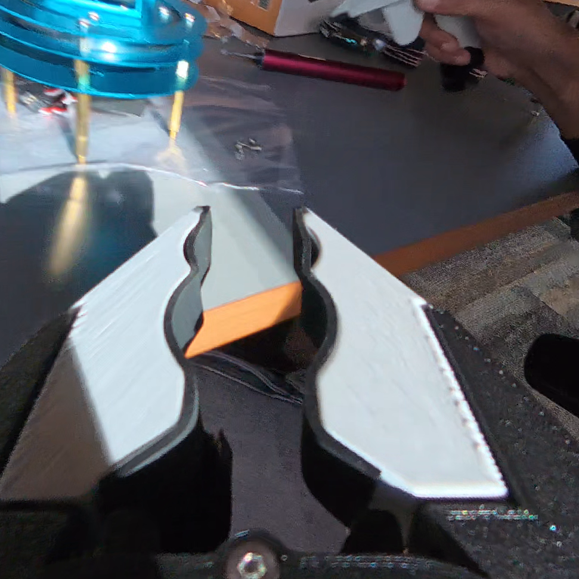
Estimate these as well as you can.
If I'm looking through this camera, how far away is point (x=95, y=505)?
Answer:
6.3 centimetres
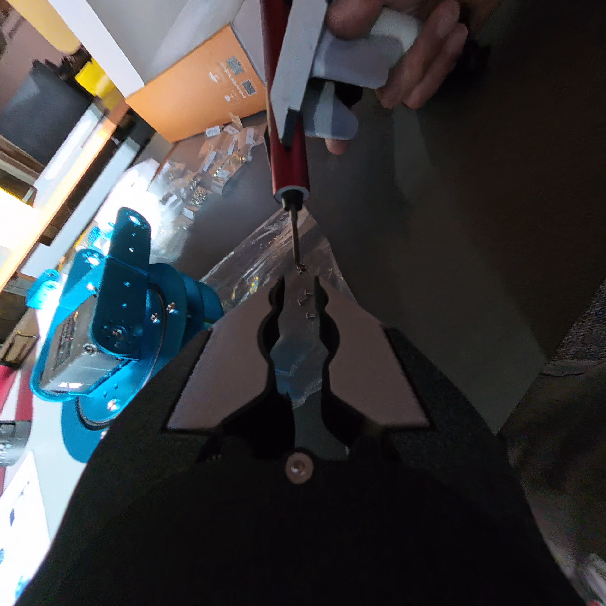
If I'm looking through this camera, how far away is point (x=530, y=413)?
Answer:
22.4 centimetres
